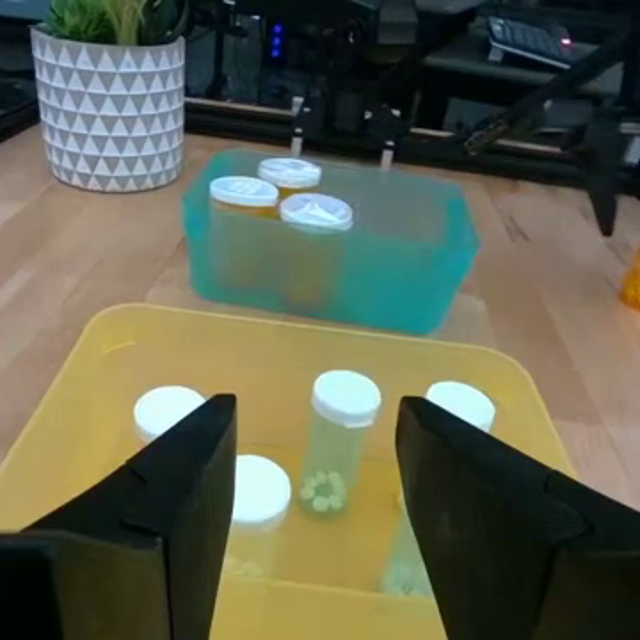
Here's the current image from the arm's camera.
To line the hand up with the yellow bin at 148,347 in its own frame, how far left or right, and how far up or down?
In the gripper's frame, pointing the fingers straight at the yellow bin at 148,347 calls for a shift of 6.4 centimeters to the left and 4.3 centimeters down.
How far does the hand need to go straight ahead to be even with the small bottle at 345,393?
The small bottle at 345,393 is 10.7 centimeters ahead.
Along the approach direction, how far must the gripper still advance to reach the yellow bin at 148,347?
Approximately 14.7 centimeters.
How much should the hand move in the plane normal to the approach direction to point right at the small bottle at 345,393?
Move the gripper 2.1 centimeters to the right and 4.6 centimeters down.
